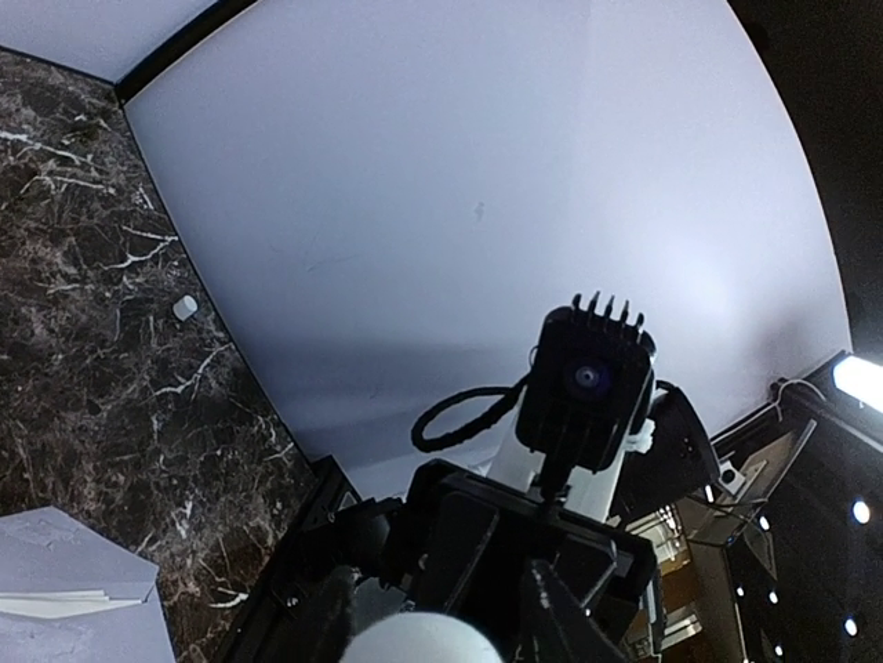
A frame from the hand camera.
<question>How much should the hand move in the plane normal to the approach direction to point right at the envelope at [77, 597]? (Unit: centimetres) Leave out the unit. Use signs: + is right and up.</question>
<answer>-26.0, -18.7</answer>
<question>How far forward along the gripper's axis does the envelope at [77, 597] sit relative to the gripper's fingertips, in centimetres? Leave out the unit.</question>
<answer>7.9</answer>
